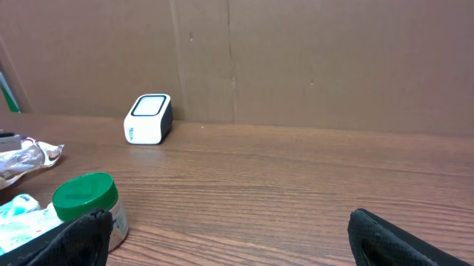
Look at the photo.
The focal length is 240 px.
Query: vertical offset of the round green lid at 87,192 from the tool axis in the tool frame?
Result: 10.8 cm down
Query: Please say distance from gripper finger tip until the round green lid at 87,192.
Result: roughly 25.2 cm
